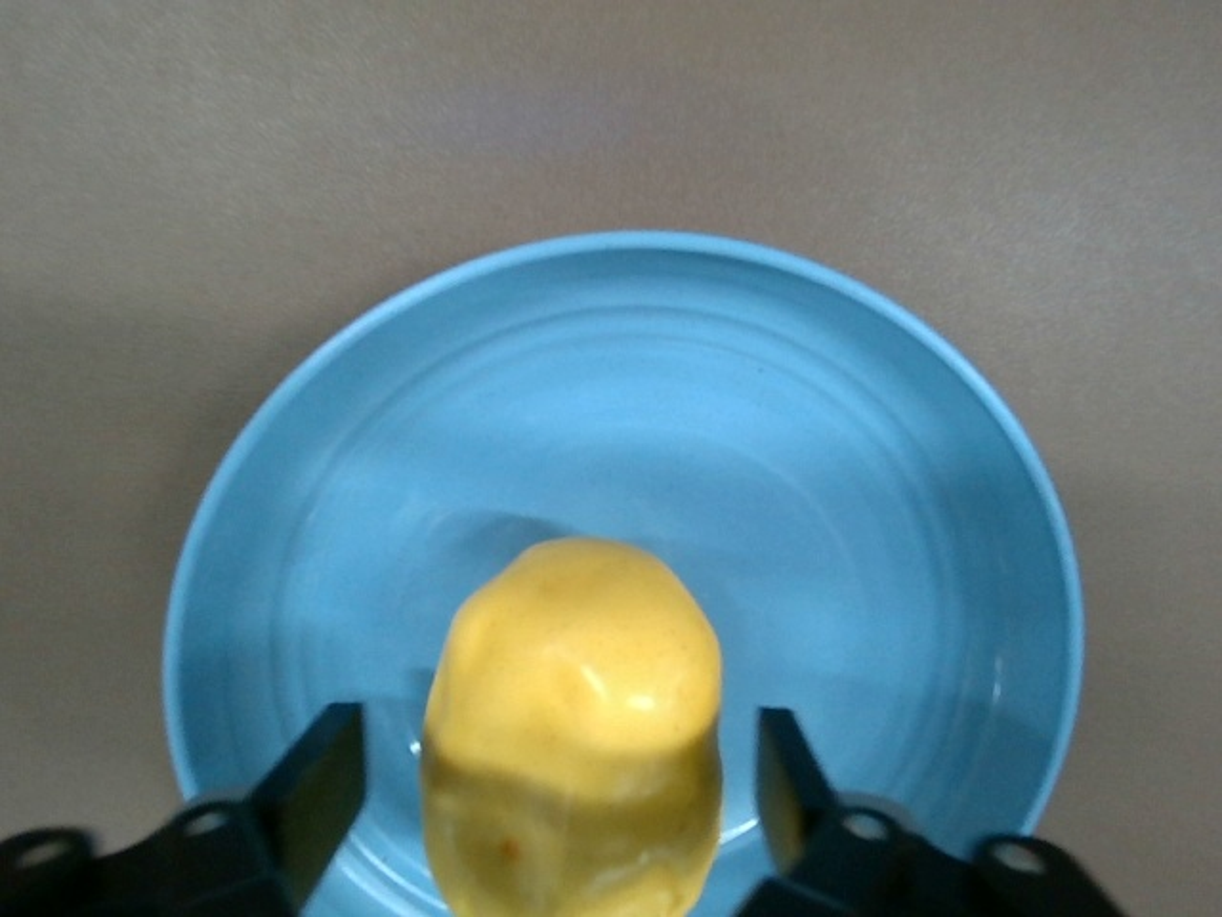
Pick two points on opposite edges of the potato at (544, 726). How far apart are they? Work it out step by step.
Actual span ≈ 5.6 cm
Opposite edges: (424, 726), (716, 726)
Span in the image = 716 - 424 = 292 px
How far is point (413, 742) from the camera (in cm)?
17.2
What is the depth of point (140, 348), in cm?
15.8
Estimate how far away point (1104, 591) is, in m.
0.187
